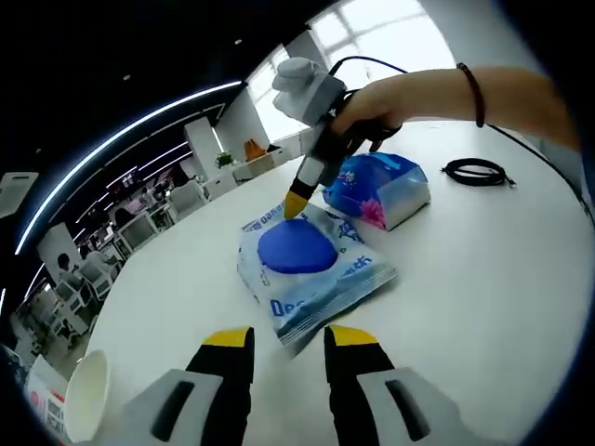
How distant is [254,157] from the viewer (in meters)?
3.331

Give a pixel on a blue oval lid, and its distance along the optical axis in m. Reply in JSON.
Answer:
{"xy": [311, 268], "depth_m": 0.173}

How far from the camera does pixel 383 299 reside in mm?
137

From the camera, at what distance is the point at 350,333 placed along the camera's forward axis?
0.301ft

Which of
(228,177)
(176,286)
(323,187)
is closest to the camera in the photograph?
(176,286)

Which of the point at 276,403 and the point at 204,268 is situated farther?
the point at 204,268

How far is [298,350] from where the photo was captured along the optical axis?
0.126 metres

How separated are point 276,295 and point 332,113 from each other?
0.641ft

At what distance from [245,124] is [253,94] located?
2.992ft

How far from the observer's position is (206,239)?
1.380ft

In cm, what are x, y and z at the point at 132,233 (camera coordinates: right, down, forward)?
(-199.0, -2.0, 180.5)

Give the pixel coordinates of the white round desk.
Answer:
(483, 279)

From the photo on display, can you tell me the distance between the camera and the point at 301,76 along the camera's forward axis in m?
0.153

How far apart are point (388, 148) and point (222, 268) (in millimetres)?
642

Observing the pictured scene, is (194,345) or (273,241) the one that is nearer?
(194,345)

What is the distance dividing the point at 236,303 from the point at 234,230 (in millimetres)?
223

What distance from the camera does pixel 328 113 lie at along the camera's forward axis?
7.14 inches

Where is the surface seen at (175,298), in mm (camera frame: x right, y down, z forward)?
(-181, 96, 247)

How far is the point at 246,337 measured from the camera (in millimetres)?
89

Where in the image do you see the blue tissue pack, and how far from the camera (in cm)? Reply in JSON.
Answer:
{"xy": [381, 188], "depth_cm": 19.5}
